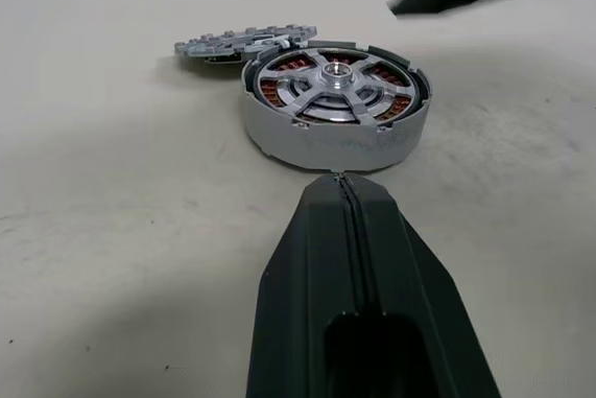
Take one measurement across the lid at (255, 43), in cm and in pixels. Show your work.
Actual size ≈ 8.8 cm
Endpoints: (178, 55), (317, 34)
Size in pixels = √((317 − 178)² + (55 − 34)²) = 141 px
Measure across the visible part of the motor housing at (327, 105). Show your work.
Actual size ≈ 8.4 cm
Endpoints: (242, 100), (427, 112)
Size in pixels = √((427 − 242)² + (112 − 100)²) = 185 px
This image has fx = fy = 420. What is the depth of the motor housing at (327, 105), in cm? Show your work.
Depth = focal length × actual size ÷ size in pixels = 420 × 8.4 ÷ 185 = 19.1 cm
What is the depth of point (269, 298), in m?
0.06
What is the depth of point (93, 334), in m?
0.12
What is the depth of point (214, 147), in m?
0.20
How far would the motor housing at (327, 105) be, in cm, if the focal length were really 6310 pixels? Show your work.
Depth = focal length × actual size ÷ size in pixels = 6310 × 8.4 ÷ 185 = 286.5 cm
